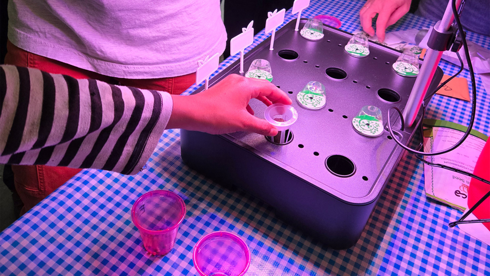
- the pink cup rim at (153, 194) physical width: 7.0 cm
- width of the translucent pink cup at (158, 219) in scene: 6.5 cm
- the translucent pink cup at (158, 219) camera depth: 56.6 cm
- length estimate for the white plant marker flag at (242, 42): 7.7 cm
